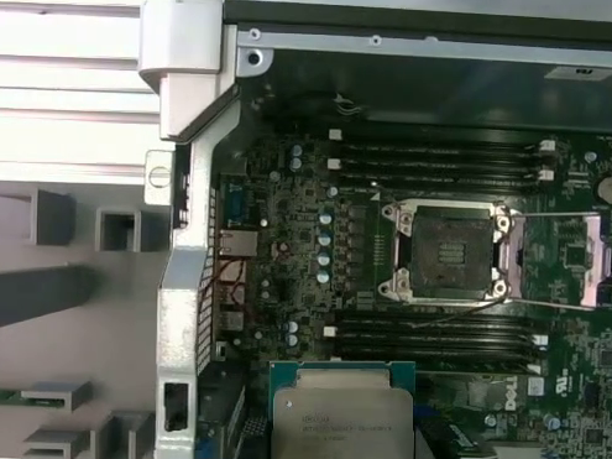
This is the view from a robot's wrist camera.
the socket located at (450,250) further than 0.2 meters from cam Yes.
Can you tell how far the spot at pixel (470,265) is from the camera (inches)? 13.8 inches.
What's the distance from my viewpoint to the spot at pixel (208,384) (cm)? 29.8 centimeters.
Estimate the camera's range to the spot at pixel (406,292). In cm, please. 35.2 centimeters.
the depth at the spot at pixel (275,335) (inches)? 13.9 inches.
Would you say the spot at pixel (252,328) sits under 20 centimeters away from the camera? No.
